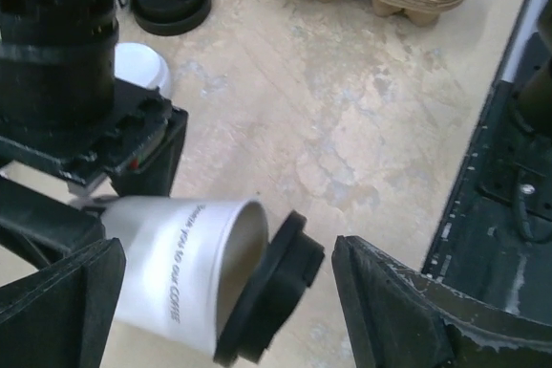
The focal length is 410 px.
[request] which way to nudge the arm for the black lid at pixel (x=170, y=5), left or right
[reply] left
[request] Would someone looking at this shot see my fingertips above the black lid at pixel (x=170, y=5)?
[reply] no
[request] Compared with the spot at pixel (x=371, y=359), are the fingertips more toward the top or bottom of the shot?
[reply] top
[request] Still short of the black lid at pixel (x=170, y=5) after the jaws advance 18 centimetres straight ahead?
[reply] yes
